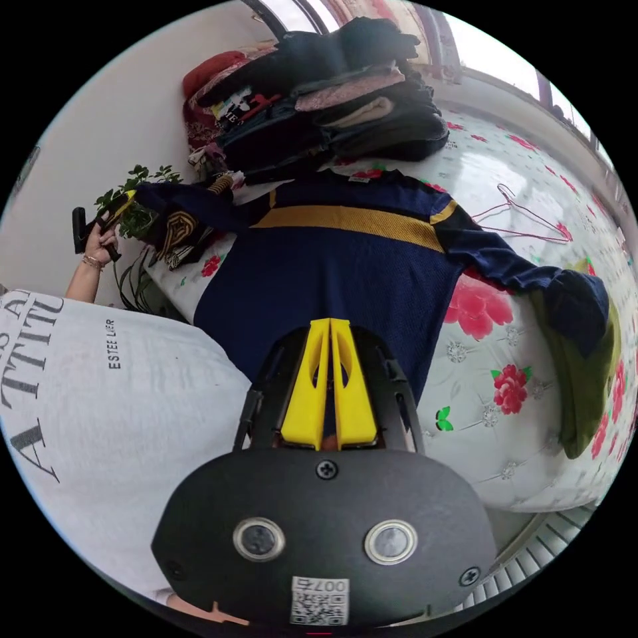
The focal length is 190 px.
1. What is the depth value of the point at (447, 240) (cm)?
~27.8 cm.
2. How far is the point at (421, 376) from me, looking through this camera (cm)?
~24.2 cm.
3. closer one? the point at (228, 329) / the point at (188, 236)
The point at (228, 329).
4. Depth of the point at (440, 293) from the viewer (cm)?
~26.6 cm.
